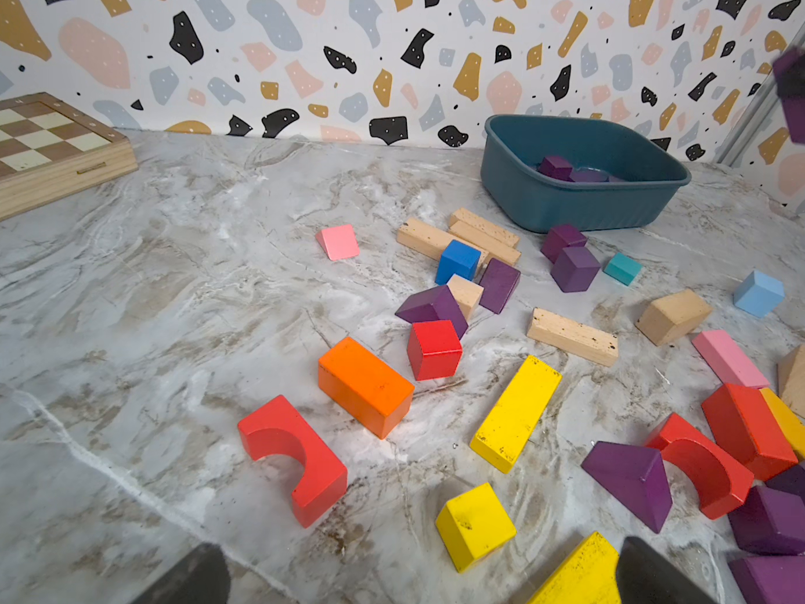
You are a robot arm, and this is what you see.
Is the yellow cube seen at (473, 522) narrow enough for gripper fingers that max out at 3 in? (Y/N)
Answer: Y
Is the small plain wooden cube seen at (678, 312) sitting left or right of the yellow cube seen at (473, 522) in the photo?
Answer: right
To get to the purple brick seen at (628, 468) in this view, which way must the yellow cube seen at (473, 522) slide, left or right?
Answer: right
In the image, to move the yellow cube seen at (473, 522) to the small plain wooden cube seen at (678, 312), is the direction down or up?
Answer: up
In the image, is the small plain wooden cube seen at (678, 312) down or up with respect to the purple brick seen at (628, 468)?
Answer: up
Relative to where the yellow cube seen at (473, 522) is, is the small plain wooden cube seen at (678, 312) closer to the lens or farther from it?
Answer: farther
